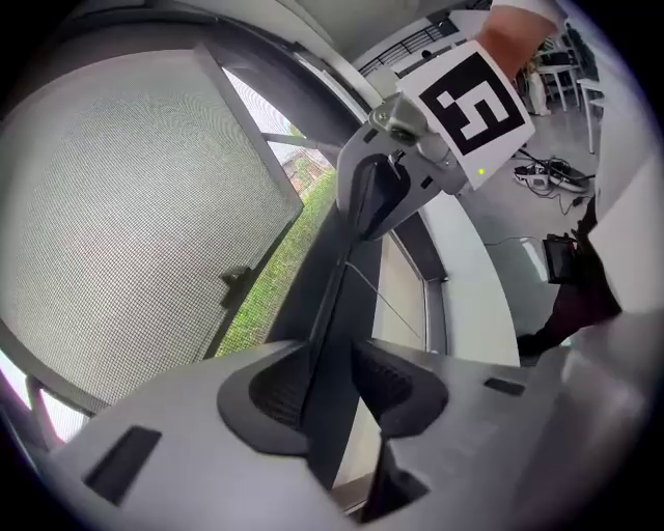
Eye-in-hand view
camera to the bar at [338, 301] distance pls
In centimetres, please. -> The bar at [338, 301] sits about 12.7 cm away.
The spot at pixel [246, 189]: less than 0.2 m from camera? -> No.
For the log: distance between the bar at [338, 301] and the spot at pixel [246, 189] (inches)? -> About 18.5 in.
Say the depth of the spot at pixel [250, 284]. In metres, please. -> 0.374 m from the camera.
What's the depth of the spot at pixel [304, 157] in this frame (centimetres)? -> The depth is 46.5 cm.
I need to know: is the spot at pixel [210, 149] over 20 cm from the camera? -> Yes.
